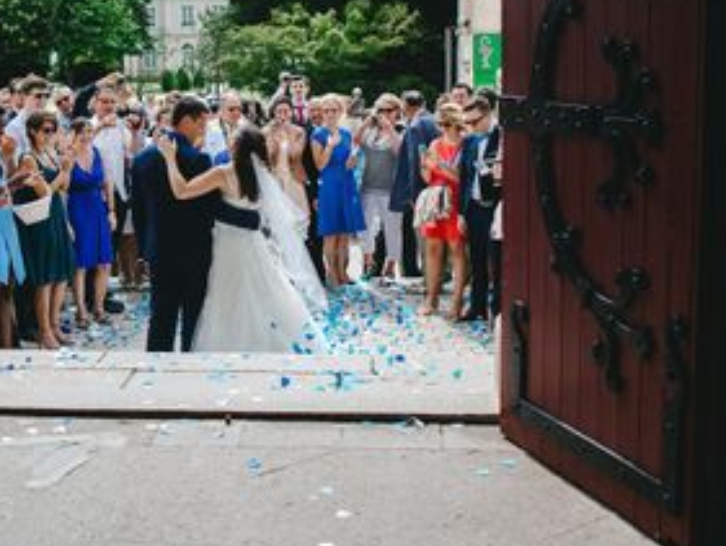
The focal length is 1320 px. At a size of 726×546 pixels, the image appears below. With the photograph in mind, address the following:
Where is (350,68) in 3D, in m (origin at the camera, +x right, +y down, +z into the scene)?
(-0.33, -5.16, 33.25)

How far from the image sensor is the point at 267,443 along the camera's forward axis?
5398 millimetres

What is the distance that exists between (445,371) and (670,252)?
3086 millimetres

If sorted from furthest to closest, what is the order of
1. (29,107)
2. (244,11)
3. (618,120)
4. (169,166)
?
(244,11) > (29,107) > (169,166) > (618,120)

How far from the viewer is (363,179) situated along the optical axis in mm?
12688

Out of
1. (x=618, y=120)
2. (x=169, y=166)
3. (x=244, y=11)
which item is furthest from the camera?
(x=244, y=11)

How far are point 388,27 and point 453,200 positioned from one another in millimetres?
23143

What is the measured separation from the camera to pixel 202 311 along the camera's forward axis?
8.38m

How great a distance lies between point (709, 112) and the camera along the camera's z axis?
394cm

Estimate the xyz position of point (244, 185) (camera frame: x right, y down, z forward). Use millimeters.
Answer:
(-736, -544, 8137)

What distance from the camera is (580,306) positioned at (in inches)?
191

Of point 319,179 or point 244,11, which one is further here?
point 244,11

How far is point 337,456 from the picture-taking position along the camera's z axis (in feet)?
17.2

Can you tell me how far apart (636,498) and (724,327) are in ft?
2.53

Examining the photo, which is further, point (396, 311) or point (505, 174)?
point (396, 311)

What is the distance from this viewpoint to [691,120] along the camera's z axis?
13.2ft

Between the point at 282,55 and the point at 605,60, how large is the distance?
29.0 metres

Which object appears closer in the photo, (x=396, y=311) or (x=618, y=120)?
(x=618, y=120)

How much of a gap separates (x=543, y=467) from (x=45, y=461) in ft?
6.28

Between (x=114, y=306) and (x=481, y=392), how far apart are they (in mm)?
5956

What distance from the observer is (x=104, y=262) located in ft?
35.6

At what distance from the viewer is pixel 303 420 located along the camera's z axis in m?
5.71

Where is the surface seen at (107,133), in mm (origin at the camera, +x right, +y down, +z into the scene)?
(-2368, -1289, 12042)
